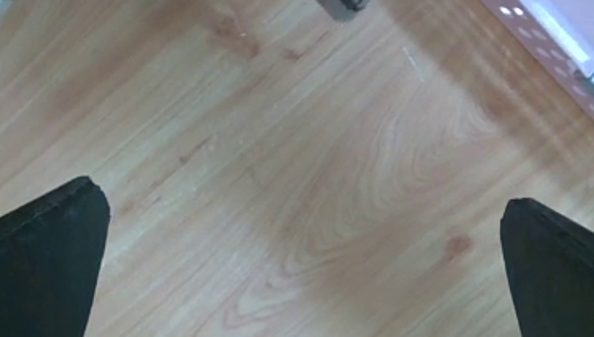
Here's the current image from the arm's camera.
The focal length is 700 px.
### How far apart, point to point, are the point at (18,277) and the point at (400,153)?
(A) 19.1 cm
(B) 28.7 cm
B

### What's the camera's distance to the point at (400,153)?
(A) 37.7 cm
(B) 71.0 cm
A

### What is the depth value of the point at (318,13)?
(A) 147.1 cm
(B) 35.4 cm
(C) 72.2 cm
B

